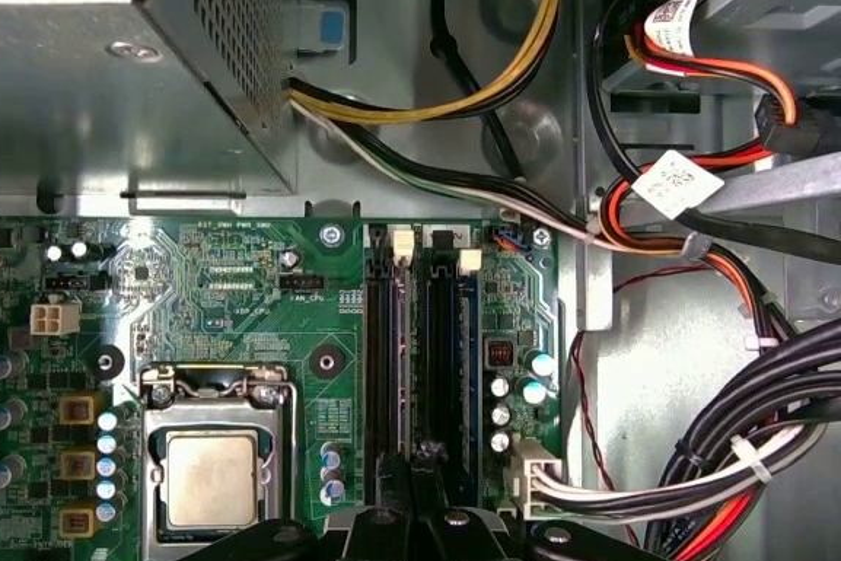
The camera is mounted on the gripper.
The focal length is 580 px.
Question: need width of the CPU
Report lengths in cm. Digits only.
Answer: 3.1

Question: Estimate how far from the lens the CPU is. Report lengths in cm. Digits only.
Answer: 19.0

